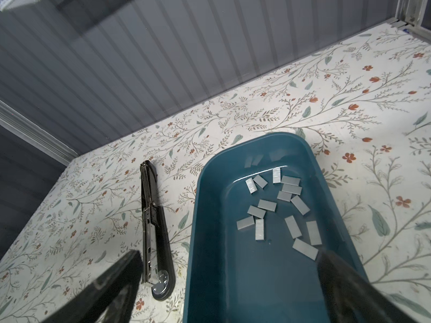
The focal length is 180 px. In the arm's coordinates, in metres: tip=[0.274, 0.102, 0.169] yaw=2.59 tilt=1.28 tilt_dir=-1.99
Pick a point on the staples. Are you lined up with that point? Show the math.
Staples: pixel (267, 204)
Spot straight below the gripper: (287, 305)
Error right in the picture ≈ -0.001 m
Error up in the picture ≈ 0.111 m
Picture right, in the arm's axes = (cos(yaw), sin(yaw)) = (cos(2.59), sin(2.59)) = (-0.852, 0.524)
Picture up, in the arm's axes = (-sin(yaw), cos(yaw)) = (-0.524, -0.852)
Move = error right * picture right + error up * picture up = -0.001 * (-0.852, 0.524) + 0.111 * (-0.524, -0.852) = (-0.057, -0.095) m
Goal = tip + move = (0.274, 0.102) + (-0.057, -0.095) = (0.217, 0.007) m
Distance to move = sqrt((-0.057)^2 + (-0.095)^2) = 0.111 m
Lined up (within 0.02 m)? 0.111 >= 0.02, so no
